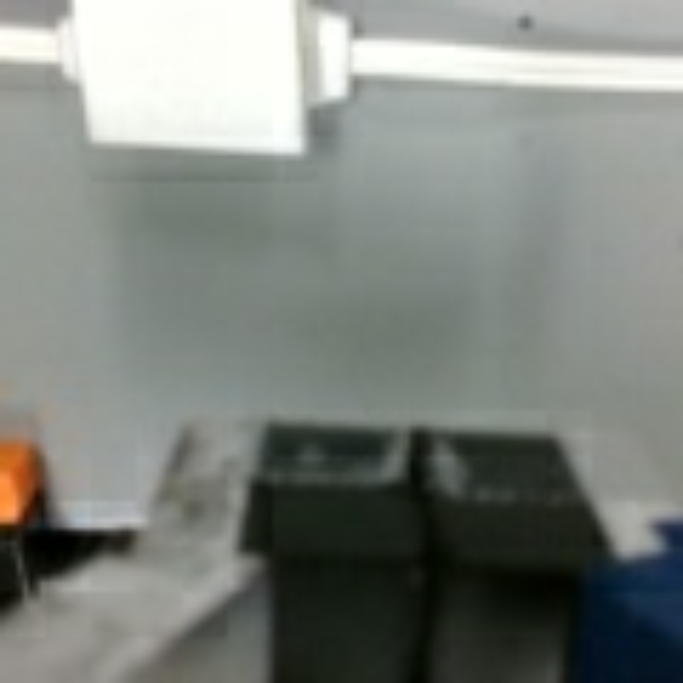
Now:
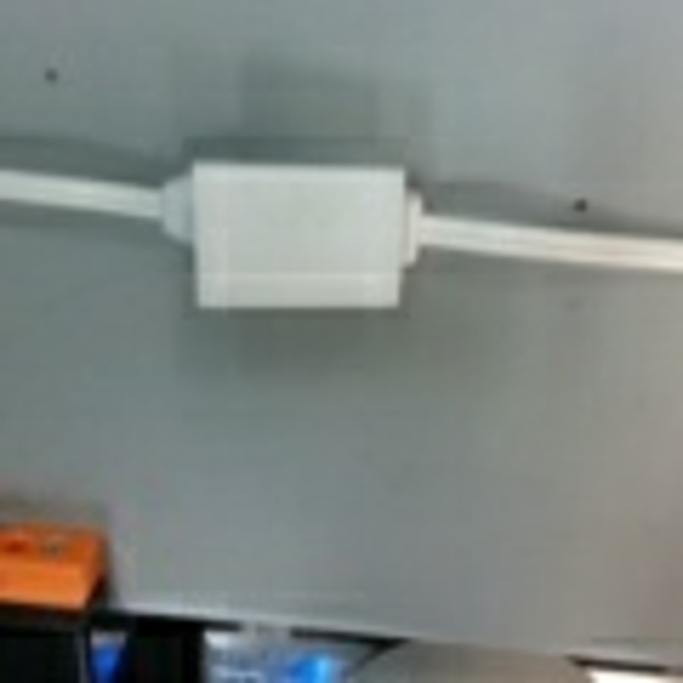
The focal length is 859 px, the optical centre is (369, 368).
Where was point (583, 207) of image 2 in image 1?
[528, 25]
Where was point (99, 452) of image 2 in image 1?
[19, 348]
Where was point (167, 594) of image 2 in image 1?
[112, 502]
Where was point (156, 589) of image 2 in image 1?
[99, 497]
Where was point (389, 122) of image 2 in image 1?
out of view
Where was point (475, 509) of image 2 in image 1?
[434, 383]
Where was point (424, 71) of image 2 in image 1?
out of view
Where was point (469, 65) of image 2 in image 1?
out of view
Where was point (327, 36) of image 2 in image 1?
out of view
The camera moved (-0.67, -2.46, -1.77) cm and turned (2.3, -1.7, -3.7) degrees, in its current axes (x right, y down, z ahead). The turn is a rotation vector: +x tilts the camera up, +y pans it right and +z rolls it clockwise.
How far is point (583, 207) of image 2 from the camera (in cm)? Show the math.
In image 1: (528, 25)
Lens distortion: small
With the camera's turn undone = (528, 25) rotated by (-2.3, 1.7, 3.7) degrees = (573, 74)
Parallax in y = 74 - 207 = -133 px
Pixels from centre = 74 - 368 = -294 px
Depth = (focal length * move down - pixels from centre * move ahead) / parallax = (859 * (-2.46) - (-294) * (-1.77)) / (-133) = (-2113.14 - 520.38) / (-133) = -2633.52 / (-133) = 19.8 cm
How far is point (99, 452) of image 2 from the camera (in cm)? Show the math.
In image 1: (19, 348)
Lens distortion: small
With the camera's turn undone = (19, 348) rotated by (-2.3, 1.7, 3.7) degrees = (49, 361)
Parallax in y = 361 - 452 = -91 px
Pixels from centre = 361 - 368 = -7 px
Depth = (focal length * move down - pixels from centre * move ahead) / parallax = (859 * (-2.46) - (-7) * (-1.77)) / (-91) = (-2113.14 - 12.39) / (-91) = -2125.53 / (-91) = 23.4 cm
